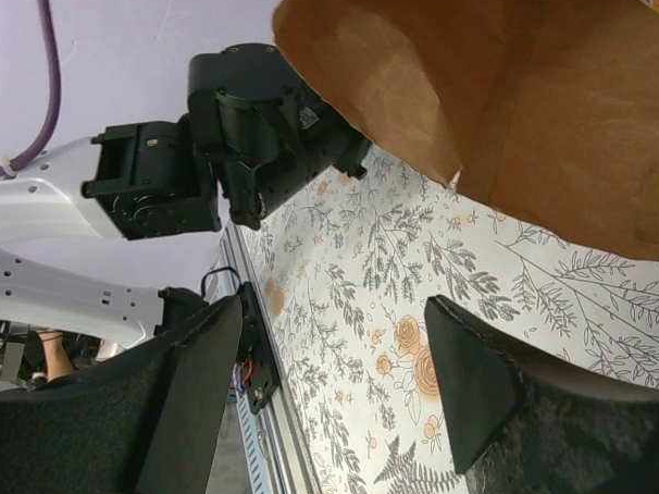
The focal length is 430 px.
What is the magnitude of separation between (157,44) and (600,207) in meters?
0.628

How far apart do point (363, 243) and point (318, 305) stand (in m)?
0.097

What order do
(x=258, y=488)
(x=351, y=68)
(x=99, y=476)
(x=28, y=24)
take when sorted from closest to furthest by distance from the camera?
(x=99, y=476) → (x=351, y=68) → (x=258, y=488) → (x=28, y=24)

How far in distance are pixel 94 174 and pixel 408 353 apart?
10.60 inches

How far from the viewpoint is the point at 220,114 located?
0.277 meters

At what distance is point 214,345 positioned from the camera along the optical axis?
116 millimetres

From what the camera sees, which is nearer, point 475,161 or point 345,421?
point 475,161

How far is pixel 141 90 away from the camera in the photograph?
650mm

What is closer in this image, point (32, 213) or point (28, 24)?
point (32, 213)

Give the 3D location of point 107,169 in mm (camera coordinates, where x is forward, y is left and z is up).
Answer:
(297, 155, 54)

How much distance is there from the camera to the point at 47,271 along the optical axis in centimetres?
44.1

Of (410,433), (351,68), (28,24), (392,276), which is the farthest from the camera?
(28,24)

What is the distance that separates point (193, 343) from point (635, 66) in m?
0.273

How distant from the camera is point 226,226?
2.747 ft

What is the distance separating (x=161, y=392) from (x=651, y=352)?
0.765ft

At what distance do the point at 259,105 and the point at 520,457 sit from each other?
240 mm

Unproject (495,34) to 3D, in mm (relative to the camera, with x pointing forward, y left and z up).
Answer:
(266, -105, 135)

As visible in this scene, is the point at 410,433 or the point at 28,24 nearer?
the point at 410,433

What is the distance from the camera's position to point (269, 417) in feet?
1.711

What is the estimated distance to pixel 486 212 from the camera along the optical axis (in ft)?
1.035

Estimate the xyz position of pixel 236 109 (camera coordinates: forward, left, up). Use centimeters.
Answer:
(26.8, 5.8, 8.6)

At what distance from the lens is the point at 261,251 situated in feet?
2.175

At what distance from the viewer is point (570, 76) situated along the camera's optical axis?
25.1 cm
